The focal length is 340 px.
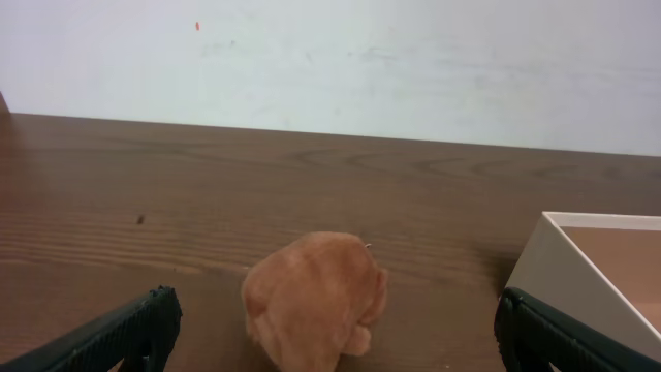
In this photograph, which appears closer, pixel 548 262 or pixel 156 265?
pixel 548 262

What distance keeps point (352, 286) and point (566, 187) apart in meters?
0.45

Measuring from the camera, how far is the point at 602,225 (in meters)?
0.26

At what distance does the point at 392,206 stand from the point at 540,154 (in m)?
0.35

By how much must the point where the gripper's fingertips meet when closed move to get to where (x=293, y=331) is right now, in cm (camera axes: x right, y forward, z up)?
(-2.3, 11.2, -5.6)

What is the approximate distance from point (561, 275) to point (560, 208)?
0.877 ft

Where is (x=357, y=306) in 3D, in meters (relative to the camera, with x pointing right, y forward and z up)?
(0.017, 0.230, -0.082)

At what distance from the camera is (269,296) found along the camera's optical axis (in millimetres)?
217

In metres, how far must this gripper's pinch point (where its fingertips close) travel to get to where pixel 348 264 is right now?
0.14

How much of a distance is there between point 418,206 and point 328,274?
9.62 inches

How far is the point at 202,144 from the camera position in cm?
54.2

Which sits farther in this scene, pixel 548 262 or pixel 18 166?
pixel 18 166

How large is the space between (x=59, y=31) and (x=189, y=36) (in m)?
0.21

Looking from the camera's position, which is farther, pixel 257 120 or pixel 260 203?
pixel 257 120

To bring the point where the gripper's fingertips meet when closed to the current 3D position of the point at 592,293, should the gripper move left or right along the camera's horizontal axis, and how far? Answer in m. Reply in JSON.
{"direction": "right", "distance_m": 0.165}

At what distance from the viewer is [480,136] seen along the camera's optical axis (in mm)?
601

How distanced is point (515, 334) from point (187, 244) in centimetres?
33.0

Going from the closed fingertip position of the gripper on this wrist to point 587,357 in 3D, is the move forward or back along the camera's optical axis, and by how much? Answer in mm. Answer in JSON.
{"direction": "back", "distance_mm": 36}

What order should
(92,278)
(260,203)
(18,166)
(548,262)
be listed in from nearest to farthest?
(548,262), (92,278), (260,203), (18,166)

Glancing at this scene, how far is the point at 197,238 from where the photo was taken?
35.5 centimetres

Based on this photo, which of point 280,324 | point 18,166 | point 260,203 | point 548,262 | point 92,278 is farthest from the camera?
point 18,166

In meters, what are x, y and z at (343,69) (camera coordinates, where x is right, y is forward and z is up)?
(0.018, 0.541, 0.188)

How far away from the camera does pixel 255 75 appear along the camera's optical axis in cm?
55.1

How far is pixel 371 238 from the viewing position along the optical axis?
0.37 metres

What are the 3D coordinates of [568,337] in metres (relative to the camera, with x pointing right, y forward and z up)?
(0.046, 0.065, -0.030)

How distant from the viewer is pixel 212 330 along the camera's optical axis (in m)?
0.27

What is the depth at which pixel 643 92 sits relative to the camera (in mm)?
558
